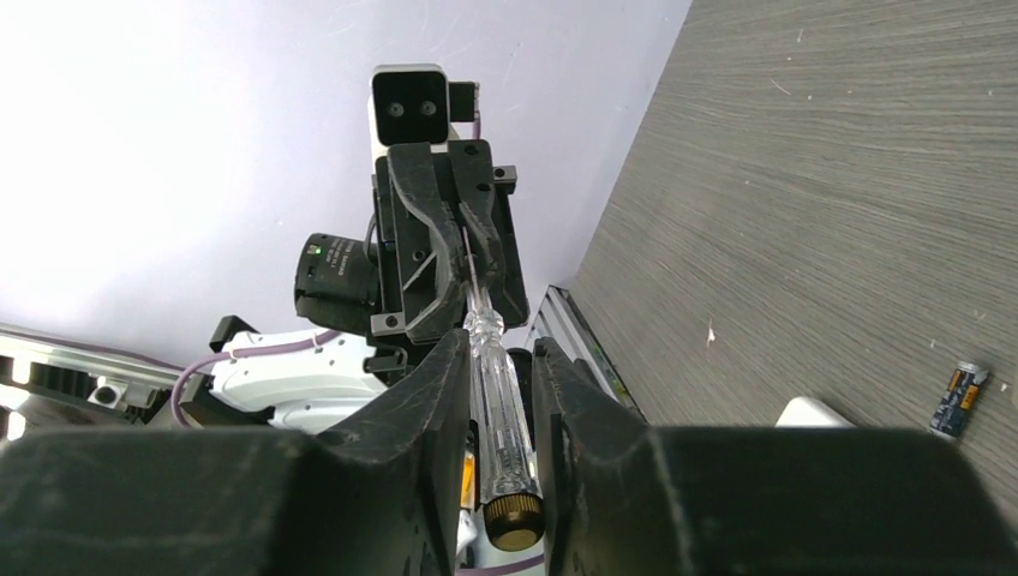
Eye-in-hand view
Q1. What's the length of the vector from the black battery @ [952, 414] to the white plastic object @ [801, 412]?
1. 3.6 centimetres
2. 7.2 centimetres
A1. 2

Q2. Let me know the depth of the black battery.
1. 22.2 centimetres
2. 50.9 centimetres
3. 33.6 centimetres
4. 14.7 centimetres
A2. 1

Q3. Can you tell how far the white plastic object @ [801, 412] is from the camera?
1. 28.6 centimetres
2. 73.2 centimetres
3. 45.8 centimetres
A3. 1

